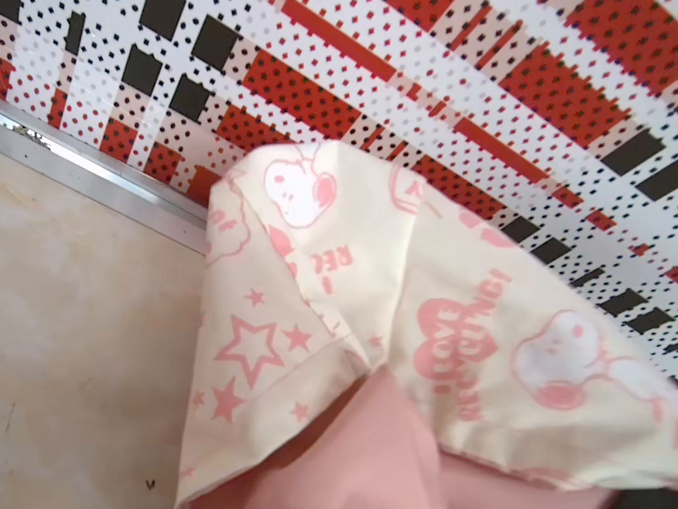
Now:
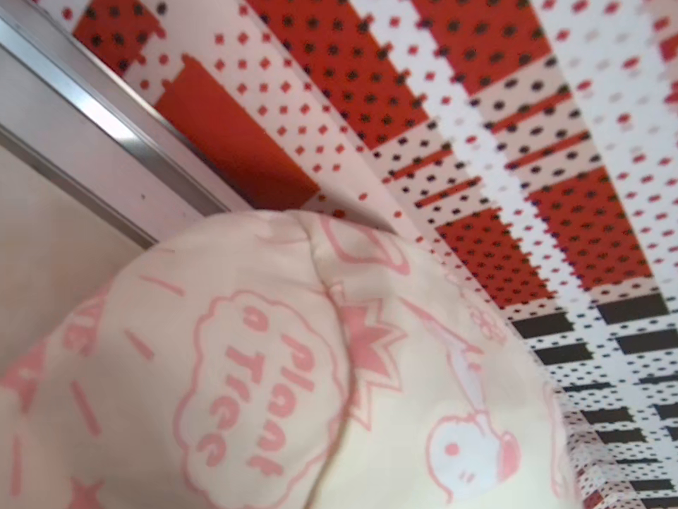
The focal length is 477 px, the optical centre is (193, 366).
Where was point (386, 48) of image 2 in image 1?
[286, 135]
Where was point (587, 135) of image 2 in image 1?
[405, 143]
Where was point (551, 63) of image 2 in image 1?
[364, 118]
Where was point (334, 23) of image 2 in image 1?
[258, 132]
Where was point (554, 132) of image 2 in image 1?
[388, 147]
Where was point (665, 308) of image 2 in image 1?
[534, 227]
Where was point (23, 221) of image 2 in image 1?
[132, 238]
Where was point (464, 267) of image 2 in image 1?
hidden
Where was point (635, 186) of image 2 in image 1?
[450, 160]
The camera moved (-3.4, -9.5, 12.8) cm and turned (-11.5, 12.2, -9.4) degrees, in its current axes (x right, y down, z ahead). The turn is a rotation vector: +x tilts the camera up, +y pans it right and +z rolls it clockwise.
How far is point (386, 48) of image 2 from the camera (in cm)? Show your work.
In image 1: (286, 135)
Lens distortion: small, but non-square pixels can throw off triangulation
Estimated depth ≈ 14.0 cm
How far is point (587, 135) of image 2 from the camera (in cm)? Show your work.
In image 1: (405, 143)
Lens distortion: small, but non-square pixels can throw off triangulation
Estimated depth ≈ 14.9 cm
